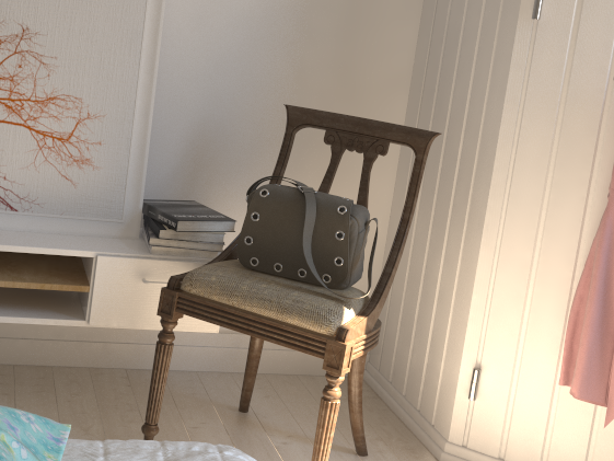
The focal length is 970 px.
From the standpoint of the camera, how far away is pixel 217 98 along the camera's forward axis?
293 cm

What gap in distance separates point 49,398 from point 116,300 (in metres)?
0.35

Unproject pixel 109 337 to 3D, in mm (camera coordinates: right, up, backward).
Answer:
(-606, -327, -3004)

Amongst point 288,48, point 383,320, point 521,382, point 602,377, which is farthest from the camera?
point 383,320

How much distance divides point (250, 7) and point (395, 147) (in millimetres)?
669

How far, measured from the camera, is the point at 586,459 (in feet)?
8.46

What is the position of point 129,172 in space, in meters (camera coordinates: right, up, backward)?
(-0.51, 0.17, -2.77)

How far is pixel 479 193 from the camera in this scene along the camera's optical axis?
265 centimetres

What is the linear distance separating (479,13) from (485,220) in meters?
0.59

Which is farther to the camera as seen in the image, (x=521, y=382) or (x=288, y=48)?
(x=288, y=48)

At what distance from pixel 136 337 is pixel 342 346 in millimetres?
996

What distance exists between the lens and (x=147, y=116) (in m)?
2.76

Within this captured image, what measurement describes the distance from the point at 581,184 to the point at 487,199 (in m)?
0.25

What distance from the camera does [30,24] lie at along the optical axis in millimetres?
2630

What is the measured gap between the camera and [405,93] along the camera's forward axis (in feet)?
10.2

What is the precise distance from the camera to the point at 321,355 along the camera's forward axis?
2.28 metres

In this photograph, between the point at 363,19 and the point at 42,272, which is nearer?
the point at 42,272

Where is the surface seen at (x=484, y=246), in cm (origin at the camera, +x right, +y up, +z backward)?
(47, -4, -263)

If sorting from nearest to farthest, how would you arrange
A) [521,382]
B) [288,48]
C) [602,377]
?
[602,377] → [521,382] → [288,48]

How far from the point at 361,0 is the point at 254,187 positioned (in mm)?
837

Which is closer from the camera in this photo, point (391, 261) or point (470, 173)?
point (391, 261)

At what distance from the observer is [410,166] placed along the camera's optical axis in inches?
121

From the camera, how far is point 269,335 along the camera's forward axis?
7.67 feet
